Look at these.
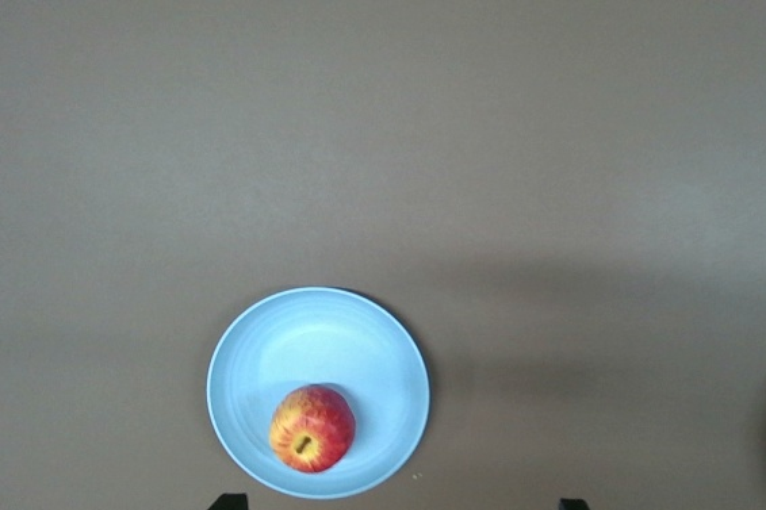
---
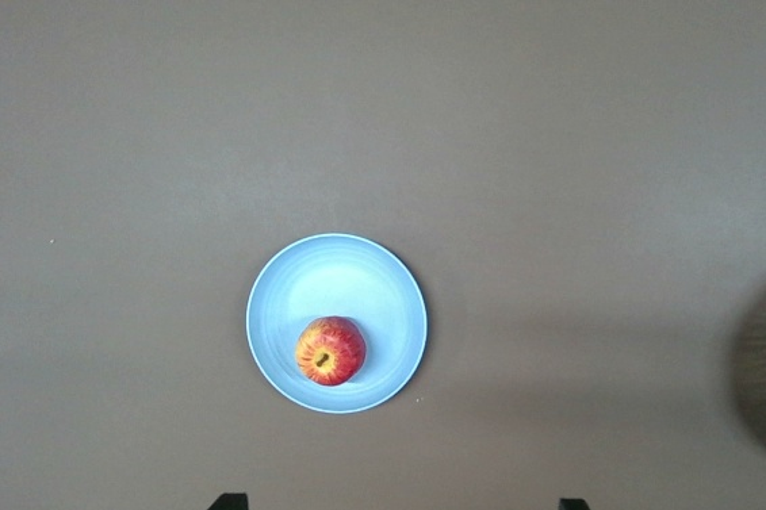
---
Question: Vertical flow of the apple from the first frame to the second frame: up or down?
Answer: Up.

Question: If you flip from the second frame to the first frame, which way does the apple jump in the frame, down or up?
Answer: Down.

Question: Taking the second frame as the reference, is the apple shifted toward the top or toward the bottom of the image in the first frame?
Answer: Toward the bottom.

